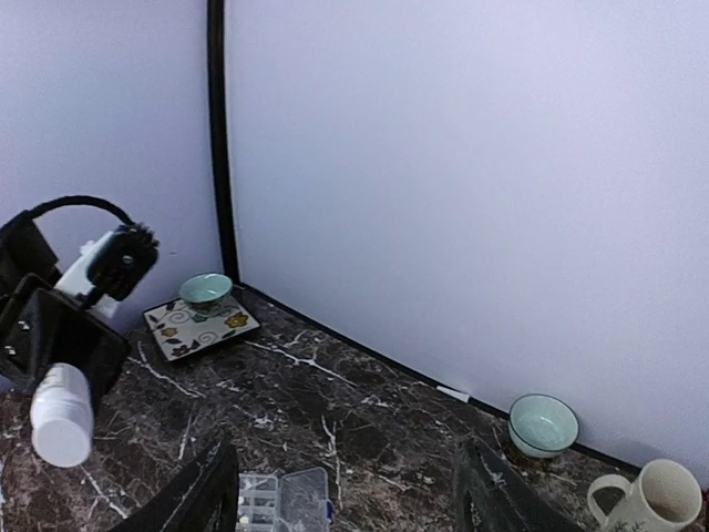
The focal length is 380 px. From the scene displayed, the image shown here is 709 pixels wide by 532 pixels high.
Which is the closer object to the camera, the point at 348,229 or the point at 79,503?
the point at 79,503

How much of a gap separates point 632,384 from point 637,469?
162 mm

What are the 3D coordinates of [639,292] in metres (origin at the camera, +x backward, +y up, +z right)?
(-0.388, -0.033, 0.384)

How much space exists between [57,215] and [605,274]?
36.07 inches

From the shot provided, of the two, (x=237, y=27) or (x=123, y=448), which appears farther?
(x=237, y=27)

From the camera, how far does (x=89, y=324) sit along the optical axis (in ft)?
0.732

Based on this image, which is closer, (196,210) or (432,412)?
(432,412)

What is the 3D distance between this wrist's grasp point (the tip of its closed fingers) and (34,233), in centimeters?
32.2

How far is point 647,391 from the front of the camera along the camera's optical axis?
406 millimetres

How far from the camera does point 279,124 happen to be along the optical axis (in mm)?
708

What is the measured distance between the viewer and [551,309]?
48.1 cm

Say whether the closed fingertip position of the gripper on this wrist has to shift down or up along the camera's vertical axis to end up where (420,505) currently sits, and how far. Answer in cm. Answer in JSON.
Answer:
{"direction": "down", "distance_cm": 25.8}

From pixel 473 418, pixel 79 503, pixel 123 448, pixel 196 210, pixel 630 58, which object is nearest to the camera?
pixel 630 58

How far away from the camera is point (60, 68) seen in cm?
49.3

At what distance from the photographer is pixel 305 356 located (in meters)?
0.696

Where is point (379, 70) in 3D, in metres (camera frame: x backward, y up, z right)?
(-0.533, 0.303, 0.055)

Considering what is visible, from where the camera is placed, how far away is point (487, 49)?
1.377 feet

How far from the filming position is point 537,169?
0.438 metres

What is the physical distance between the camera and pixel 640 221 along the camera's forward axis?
14.41 inches

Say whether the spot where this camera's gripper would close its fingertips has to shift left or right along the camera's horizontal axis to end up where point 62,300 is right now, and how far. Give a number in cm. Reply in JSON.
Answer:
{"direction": "left", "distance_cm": 19.2}

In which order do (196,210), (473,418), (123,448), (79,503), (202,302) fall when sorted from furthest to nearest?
1. (196,210)
2. (202,302)
3. (473,418)
4. (123,448)
5. (79,503)

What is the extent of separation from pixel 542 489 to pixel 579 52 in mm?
576

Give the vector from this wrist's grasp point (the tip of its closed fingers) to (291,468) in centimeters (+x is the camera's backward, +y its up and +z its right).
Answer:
(-37.9, -22.7, -7.2)

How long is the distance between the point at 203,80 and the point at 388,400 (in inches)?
30.37

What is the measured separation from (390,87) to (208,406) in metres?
0.582

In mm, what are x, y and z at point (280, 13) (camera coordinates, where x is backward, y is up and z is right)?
(-609, 483, -121)

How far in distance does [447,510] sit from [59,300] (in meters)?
0.482
